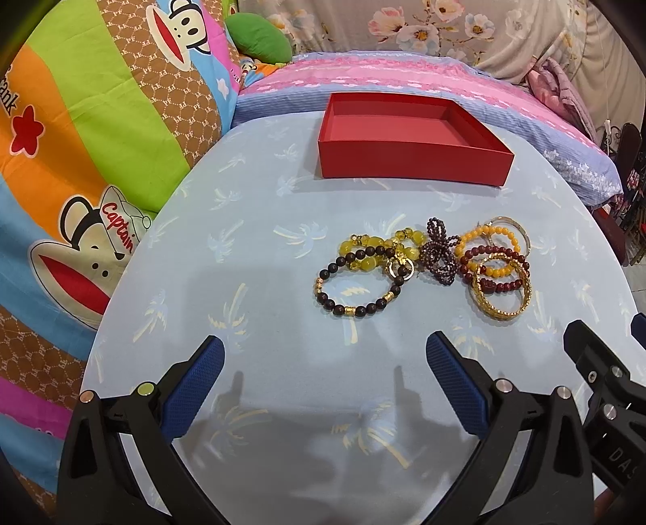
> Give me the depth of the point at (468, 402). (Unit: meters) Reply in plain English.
The distance between the lens and the point at (468, 402) is 0.07 m.
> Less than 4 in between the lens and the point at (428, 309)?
no
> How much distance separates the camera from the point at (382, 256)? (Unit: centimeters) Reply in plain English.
From the lens, the point at (382, 256) is about 20 cm away.
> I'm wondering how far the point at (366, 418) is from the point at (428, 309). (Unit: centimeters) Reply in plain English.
The point at (428, 309) and the point at (366, 418) sit about 9 cm from each other.
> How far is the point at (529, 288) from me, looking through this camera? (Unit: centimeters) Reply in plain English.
The point at (529, 288) appears at a camera distance of 16 cm.
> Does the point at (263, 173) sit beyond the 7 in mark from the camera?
yes
